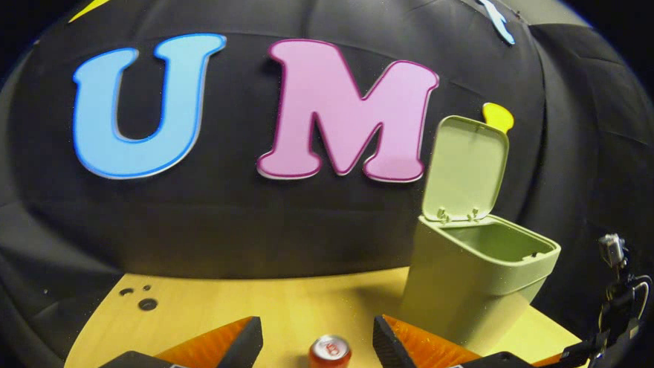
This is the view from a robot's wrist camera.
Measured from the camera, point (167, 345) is 27.6 cm away.
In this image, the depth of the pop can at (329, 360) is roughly 22.3 cm.
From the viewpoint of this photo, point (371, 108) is 44.6 cm away.
